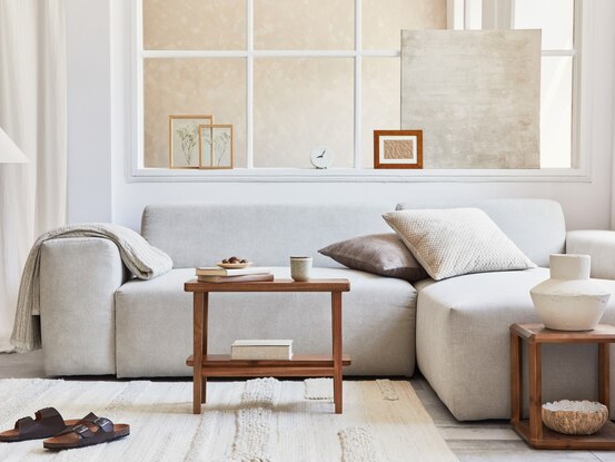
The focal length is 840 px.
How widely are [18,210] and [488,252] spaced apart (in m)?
2.55

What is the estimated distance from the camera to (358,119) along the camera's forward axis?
177 inches

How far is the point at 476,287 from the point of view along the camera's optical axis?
9.85 feet

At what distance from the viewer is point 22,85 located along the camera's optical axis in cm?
453

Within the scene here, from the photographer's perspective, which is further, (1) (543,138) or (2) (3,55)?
(1) (543,138)

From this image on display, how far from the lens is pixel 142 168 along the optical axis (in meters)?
4.43

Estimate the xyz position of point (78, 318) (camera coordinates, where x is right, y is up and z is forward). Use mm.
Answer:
(-921, -353, 3381)

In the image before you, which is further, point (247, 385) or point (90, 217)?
point (90, 217)

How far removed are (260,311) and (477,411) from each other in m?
1.05

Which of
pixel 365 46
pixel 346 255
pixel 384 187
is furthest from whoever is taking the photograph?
pixel 365 46

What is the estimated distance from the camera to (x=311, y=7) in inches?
278

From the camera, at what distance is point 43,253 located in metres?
3.40

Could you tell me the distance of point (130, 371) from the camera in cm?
337

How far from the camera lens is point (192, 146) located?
4461mm

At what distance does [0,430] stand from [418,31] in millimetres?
2980

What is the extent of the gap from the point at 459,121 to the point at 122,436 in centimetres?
268

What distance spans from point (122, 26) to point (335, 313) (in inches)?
92.9

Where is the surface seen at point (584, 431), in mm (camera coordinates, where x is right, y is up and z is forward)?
(818, -591, 2493)

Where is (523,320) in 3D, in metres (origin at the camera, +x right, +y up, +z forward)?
(0.69, -0.28, 2.70)

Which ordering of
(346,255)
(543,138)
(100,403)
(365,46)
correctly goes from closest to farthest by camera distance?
1. (100,403)
2. (346,255)
3. (543,138)
4. (365,46)

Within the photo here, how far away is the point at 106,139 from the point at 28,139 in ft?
1.77

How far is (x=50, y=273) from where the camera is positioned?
338 centimetres
